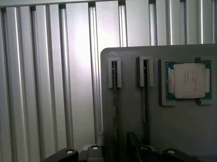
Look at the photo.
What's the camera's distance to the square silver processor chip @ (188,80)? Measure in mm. 177 millimetres or so.
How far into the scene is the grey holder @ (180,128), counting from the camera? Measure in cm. I'd say 19.4 centimetres.
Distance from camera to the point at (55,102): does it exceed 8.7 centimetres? Yep.
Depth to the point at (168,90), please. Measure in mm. Its depth is about 182 millimetres.
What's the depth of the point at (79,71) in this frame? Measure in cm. It's 20.1 centimetres away.
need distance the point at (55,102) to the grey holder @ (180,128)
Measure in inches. roughly 6.7 inches
